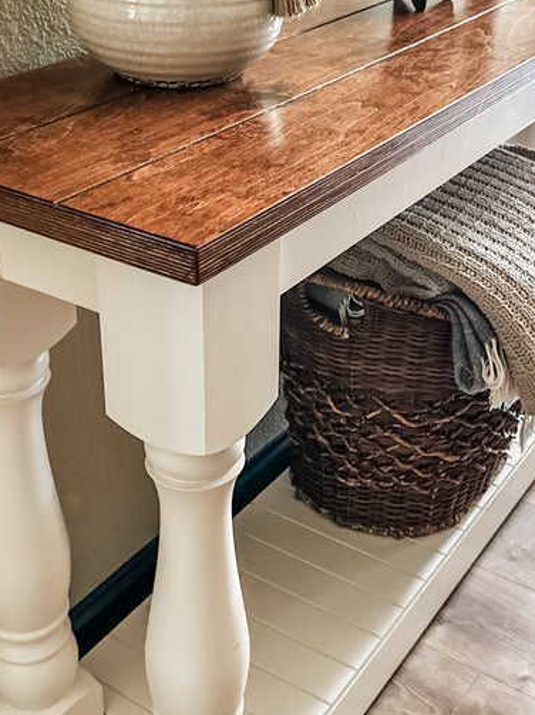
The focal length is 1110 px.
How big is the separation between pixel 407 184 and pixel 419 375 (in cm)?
40

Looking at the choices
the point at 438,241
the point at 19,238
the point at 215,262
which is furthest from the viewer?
the point at 438,241

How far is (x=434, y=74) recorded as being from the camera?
1087 mm

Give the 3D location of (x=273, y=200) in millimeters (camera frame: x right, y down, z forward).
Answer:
(5, -116, 809)

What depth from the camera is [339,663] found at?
1373 millimetres

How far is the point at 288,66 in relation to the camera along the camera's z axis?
1.11m

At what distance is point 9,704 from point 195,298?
2.14ft

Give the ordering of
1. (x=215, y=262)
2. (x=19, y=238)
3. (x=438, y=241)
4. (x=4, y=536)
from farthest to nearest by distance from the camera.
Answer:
1. (x=438, y=241)
2. (x=4, y=536)
3. (x=19, y=238)
4. (x=215, y=262)

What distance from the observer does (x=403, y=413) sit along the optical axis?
4.71ft

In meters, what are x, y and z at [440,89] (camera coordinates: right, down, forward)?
(0.17, -0.26, 1.05)

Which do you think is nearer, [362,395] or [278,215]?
[278,215]

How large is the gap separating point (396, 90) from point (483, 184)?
0.44 m

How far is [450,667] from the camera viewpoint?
1511 millimetres

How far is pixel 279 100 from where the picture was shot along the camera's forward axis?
3.31ft

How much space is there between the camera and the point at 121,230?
0.77 metres

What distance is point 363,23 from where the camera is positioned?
127 centimetres

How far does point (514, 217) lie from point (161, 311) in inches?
28.7

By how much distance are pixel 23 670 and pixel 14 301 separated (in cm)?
45

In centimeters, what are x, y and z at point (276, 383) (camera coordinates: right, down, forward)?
(1, 2, 91)

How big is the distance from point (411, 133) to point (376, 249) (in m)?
0.39

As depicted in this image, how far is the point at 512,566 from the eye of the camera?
1.69 m

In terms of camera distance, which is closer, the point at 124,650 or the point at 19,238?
the point at 19,238
